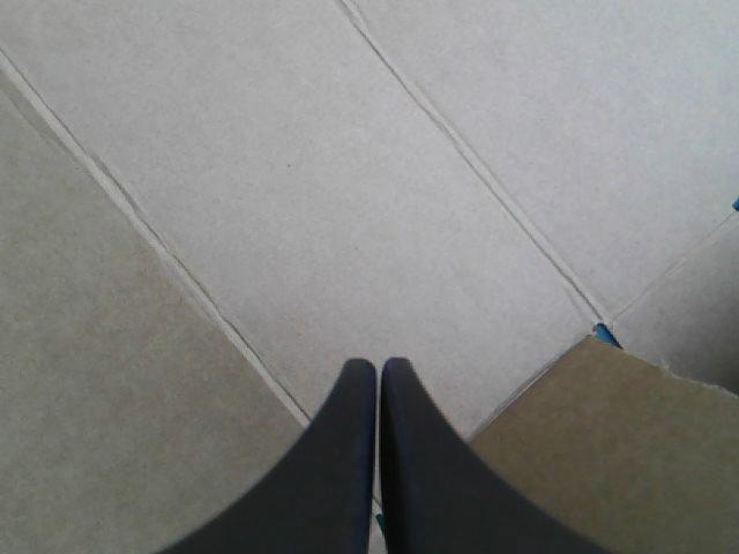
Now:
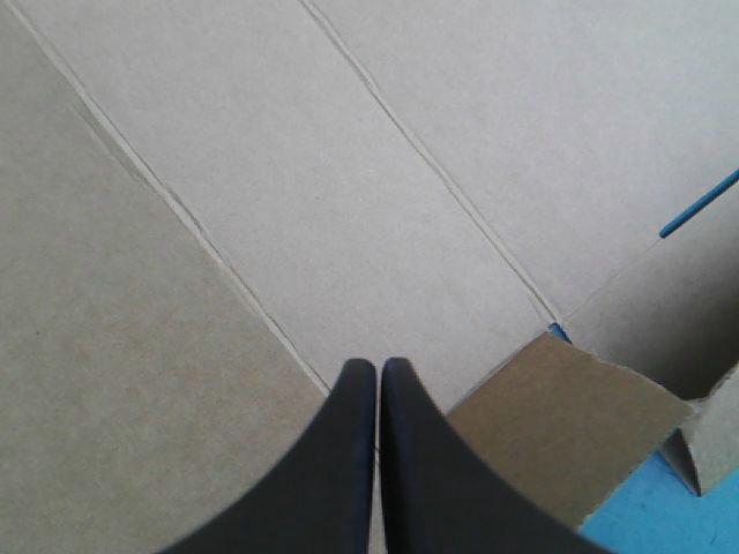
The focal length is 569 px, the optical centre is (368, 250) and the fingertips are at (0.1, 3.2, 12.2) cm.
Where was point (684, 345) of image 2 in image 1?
out of view
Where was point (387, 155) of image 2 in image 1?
[379, 109]
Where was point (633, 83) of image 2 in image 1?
[695, 14]
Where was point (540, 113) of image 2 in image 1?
[577, 53]
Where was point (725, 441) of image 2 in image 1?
out of view
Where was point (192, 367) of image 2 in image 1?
[127, 390]
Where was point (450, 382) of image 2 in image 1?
[467, 403]
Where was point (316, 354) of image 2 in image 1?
[291, 371]
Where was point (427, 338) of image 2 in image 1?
[436, 346]
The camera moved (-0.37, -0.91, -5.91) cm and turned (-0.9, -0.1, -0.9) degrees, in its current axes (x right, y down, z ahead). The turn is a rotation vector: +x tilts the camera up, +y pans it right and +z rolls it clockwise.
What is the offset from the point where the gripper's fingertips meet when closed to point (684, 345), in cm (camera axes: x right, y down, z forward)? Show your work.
Same point in image 1: out of view, so can't triangulate
Depth: about 25.9 cm
Right of the camera: about 14.2 cm
Down from the camera: about 4.3 cm
From the fingertips = (right, down, depth) - fingertips = (14.2, 4.3, 25.9) - (0.1, 3.2, 12.2) = (14.1, 1.1, 13.7) cm
Between the fingers? no
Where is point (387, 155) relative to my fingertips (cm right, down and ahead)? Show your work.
Same point in image 1: (379, 109)
Lens distortion: small
Corrected for the turn = (379, 109) rotated by (0.9, 0.1, 0.9) degrees = (382, 100)
Parallax in y = 100 - 155 = -55 px
Pixels from centre = 100 - 250 = -150 px
Depth = (focal length * move down - pixels from centre * move ahead) / parallax = (569 * (-0.91) - (-150) * (-5.91)) / (-55) = (-517.79 - 886.5) / (-55) = -1404.29 / (-55) = 25.5 cm
Right of the camera = (x - centre x) * depth / focal length = (387 - 368) * 25.5 / 569 = 0.9 cm
Down from the camera = (y - centre y) * depth / focal length = (155 - 250) * 25.5 / 569 = -4.3 cm
From the fingertips = (right, down, depth) - fingertips = (0.9, -4.3, 25.5) - (0.1, 3.2, 12.2) = (0.8, -7.5, 13.3) cm
Between the fingers? no
